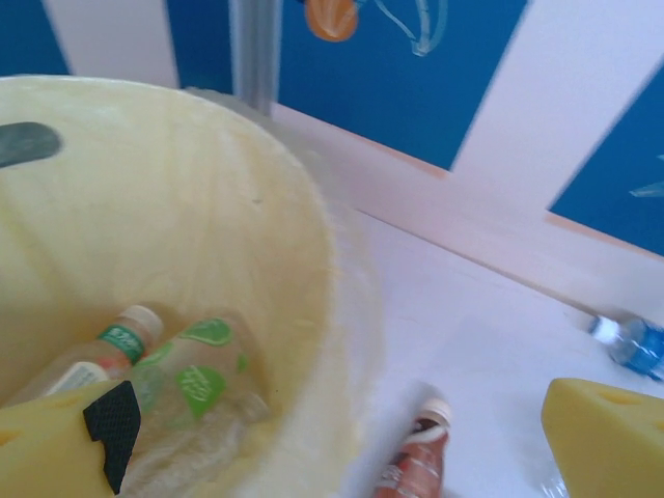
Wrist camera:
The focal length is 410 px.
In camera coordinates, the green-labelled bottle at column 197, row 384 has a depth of 315 millimetres.
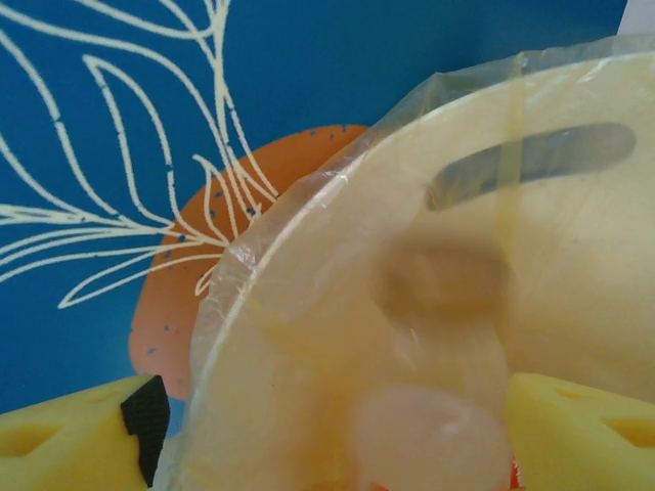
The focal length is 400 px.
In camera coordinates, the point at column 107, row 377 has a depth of 152 millimetres.
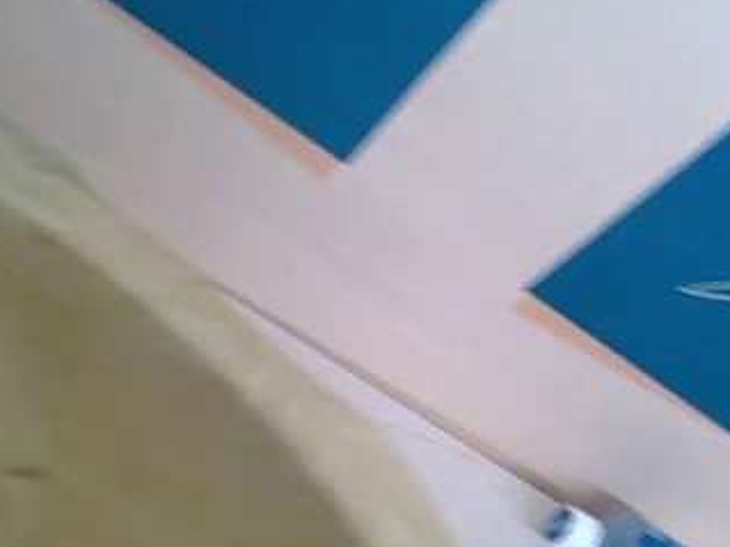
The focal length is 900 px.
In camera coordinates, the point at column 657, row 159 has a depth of 439 millimetres.
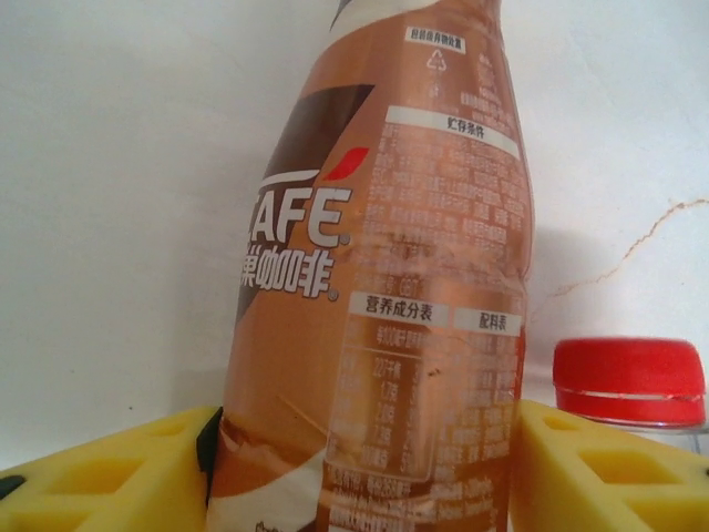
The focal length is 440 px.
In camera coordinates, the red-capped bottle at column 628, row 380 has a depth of 83 millimetres.
